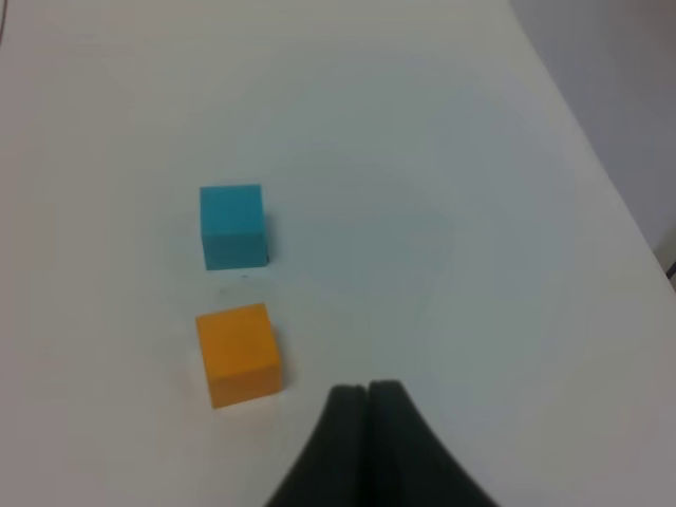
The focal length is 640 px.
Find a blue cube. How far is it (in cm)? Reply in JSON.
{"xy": [230, 210], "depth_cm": 42.0}
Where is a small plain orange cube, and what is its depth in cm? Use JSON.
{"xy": [243, 363], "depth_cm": 35.1}
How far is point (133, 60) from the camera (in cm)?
56.8
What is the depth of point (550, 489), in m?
0.365
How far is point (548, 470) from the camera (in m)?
0.371
